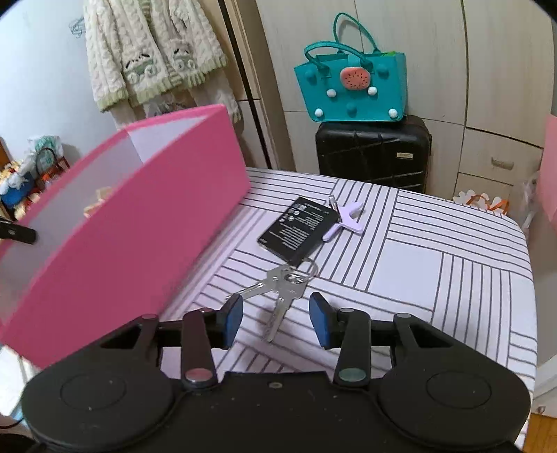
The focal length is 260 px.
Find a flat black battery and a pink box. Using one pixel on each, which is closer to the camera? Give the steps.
Flat black battery: at (299, 230), depth: about 23.1 cm
Pink box: at (139, 237), depth: about 18.4 cm
Compare the depths: 18.4 < 23.1
Closer to the camera: pink box
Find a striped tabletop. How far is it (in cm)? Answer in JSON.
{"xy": [435, 279], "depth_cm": 17.9}
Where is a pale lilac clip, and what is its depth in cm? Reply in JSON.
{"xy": [346, 217], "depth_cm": 23.9}
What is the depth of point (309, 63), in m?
0.634
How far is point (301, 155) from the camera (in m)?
1.106
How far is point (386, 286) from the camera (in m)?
0.187
